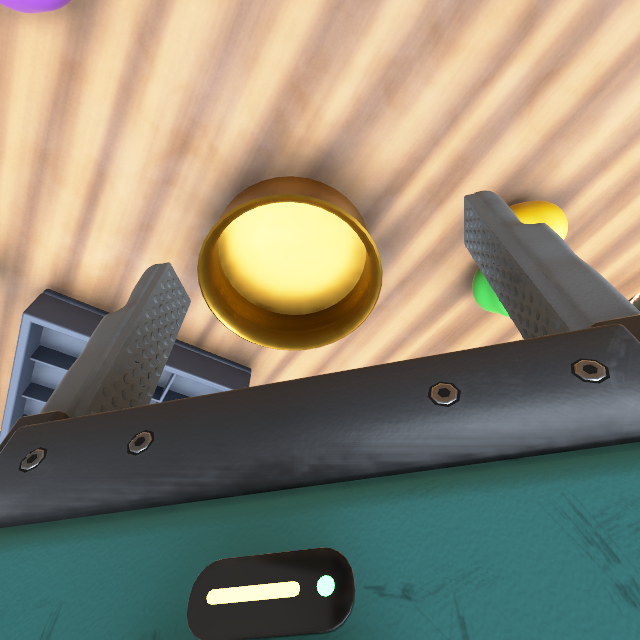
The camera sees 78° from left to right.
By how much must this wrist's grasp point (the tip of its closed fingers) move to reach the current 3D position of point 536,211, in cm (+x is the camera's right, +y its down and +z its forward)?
(15.6, -5.2, 12.9)

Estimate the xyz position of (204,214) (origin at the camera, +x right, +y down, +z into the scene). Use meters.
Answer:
(-0.090, -0.082, 0.306)

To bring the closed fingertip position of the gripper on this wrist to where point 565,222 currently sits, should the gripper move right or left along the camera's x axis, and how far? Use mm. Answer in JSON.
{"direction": "right", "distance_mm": 178}

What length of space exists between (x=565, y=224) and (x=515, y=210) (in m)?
0.037

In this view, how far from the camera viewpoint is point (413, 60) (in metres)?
0.245

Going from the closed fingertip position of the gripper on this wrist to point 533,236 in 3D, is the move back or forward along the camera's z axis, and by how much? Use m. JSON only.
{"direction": "back", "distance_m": 0.044}

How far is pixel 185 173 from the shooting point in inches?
11.27

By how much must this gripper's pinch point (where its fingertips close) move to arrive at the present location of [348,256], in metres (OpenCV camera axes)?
(0.025, -0.027, 0.176)

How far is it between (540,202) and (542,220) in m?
0.019

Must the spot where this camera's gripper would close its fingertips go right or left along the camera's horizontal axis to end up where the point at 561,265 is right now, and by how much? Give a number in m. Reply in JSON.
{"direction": "right", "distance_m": 0.060}

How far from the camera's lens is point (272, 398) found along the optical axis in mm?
67

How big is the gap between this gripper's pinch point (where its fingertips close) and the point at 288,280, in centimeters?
19.1

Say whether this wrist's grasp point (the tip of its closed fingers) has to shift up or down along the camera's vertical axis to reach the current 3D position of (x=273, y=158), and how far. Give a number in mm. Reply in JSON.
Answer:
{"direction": "up", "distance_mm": 90}

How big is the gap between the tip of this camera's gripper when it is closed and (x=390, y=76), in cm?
17.0

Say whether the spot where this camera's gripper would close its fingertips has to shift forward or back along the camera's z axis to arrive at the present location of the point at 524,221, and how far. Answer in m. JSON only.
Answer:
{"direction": "forward", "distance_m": 0.126}

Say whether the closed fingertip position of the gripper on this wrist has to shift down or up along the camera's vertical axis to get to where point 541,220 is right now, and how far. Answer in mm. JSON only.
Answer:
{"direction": "up", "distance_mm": 44}

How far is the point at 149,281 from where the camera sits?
5.55 inches

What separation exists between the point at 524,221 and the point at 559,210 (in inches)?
1.18

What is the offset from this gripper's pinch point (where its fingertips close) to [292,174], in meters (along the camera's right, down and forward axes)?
(-0.018, -0.081, 0.138)

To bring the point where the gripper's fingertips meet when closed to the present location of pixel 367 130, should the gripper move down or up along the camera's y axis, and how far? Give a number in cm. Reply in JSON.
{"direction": "up", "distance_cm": 10.5}
